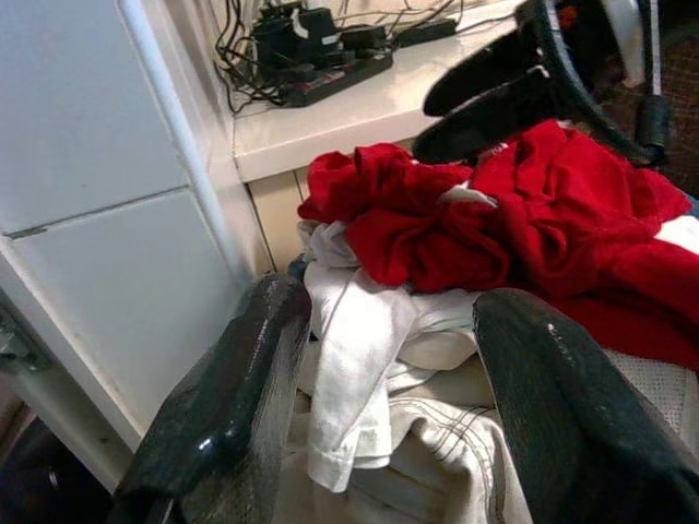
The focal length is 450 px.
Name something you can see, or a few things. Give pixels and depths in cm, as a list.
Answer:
- white sleeve [360,360]: 26.1 cm

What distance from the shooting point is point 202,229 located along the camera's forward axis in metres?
0.310

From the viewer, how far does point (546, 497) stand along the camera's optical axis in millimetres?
71

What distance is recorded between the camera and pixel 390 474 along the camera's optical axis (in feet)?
0.973

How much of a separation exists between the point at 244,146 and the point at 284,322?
51.3 centimetres

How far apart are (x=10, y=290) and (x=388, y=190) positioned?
0.847 ft

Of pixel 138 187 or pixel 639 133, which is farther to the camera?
pixel 138 187

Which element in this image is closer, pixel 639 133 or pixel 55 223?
pixel 639 133

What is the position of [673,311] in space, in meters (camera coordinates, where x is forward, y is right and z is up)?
(0.265, 0.192, -0.030)

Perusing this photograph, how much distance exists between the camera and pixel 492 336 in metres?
0.094

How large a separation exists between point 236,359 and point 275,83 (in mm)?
742

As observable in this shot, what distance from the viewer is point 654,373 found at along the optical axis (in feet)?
0.838

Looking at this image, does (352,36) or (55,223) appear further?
(352,36)

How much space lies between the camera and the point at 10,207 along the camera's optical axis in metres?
0.264

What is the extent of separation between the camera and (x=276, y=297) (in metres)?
0.085

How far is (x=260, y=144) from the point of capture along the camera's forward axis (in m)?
0.552

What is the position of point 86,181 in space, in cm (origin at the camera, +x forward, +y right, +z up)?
(26.9, -16.3, 4.9)

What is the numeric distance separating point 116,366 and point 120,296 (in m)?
0.063
